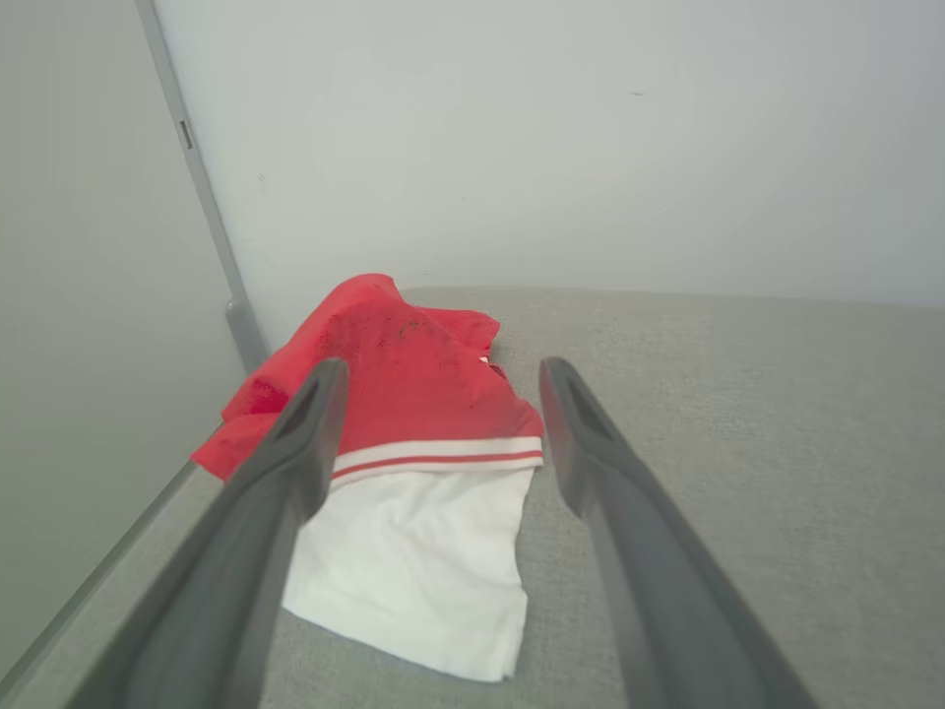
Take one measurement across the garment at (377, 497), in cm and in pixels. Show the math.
True size ≈ 20.9 cm
Endpoints: (328, 628), (448, 310)
Size in pixels = √((448 - 328)² + (628 - 310)²) = 340 px
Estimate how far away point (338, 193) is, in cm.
68.0
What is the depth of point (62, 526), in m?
0.557
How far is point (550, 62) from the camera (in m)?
0.519
